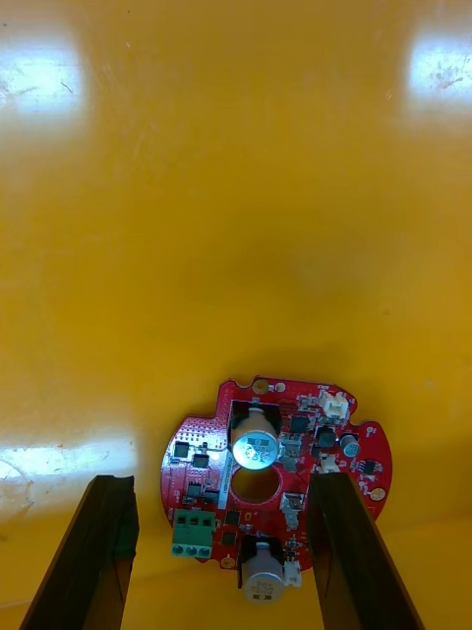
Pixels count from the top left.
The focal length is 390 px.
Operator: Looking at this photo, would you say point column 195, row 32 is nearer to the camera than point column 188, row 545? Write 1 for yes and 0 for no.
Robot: 1
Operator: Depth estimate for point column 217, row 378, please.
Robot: 14.4 cm
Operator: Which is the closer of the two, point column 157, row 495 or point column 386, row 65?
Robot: point column 386, row 65
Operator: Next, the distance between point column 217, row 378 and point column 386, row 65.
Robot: 11.9 cm
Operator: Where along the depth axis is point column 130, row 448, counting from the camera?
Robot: 14.5 cm
